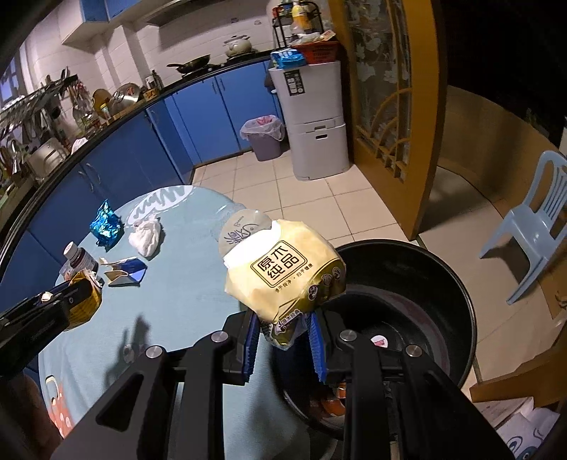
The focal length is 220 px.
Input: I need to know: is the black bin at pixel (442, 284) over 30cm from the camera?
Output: nope
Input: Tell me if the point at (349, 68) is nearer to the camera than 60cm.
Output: nope
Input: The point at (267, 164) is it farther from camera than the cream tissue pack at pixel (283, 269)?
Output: yep
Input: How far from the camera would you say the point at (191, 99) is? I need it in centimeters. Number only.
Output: 131.0
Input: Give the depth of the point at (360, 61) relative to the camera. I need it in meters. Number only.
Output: 0.718
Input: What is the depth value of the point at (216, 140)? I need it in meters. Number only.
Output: 1.622
